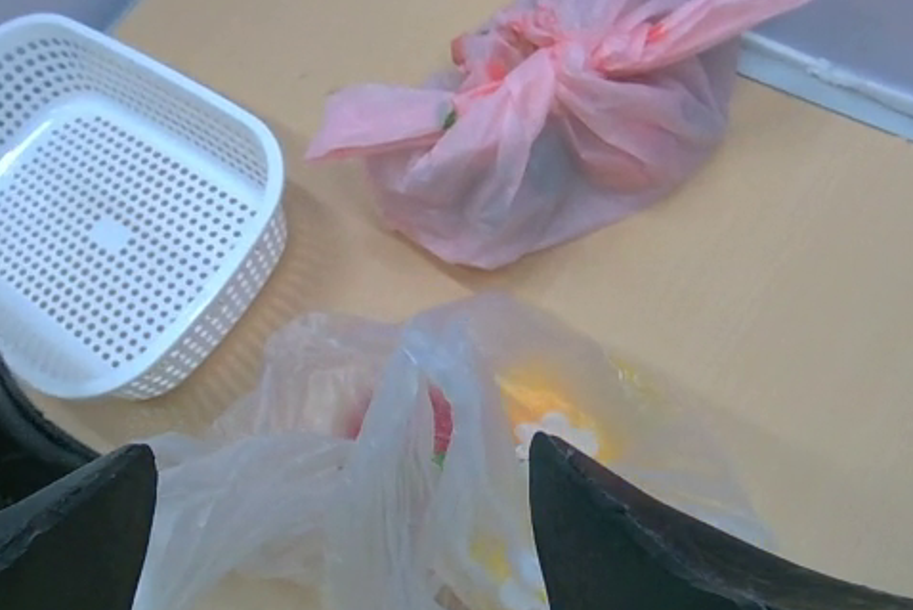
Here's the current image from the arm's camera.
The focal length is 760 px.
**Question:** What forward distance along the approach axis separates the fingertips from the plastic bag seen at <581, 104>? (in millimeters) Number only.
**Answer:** 326

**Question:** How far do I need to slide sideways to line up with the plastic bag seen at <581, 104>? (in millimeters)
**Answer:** right: 141

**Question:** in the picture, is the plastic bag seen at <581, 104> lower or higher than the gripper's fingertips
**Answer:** higher

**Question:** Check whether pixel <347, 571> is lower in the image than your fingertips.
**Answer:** yes

